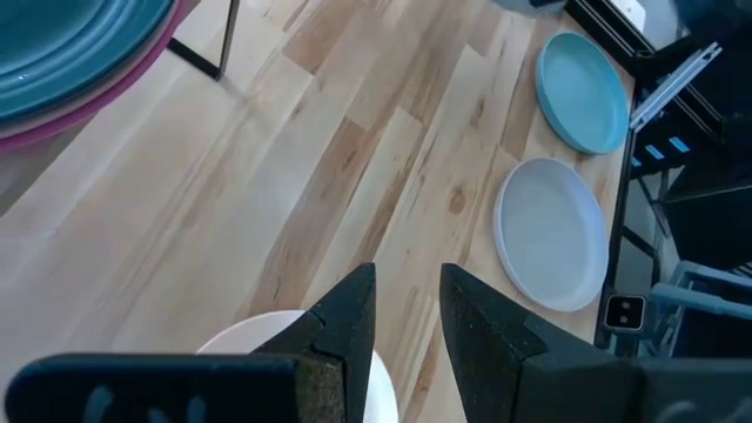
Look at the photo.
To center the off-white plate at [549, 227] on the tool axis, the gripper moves 20.3 centimeters right and 12.2 centimeters down.
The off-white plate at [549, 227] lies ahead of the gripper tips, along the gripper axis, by 34.6 centimeters.
